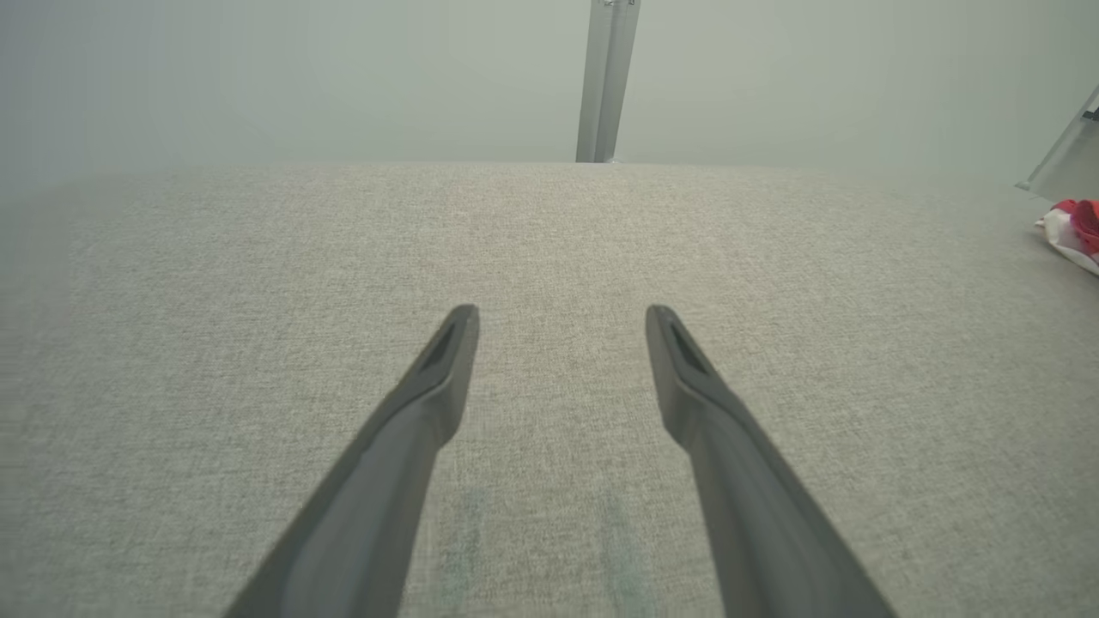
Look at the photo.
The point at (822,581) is 10 centimeters above the table.
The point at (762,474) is 9 centimeters above the table.
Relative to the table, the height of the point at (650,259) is 0 centimeters.
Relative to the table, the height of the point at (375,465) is 9 centimeters.
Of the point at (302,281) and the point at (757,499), the point at (757,499) is higher.
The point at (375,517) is 9 centimeters above the table.
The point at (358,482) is 9 centimeters above the table.
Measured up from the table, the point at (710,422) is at 9 centimeters.
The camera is 15 centimeters above the table.
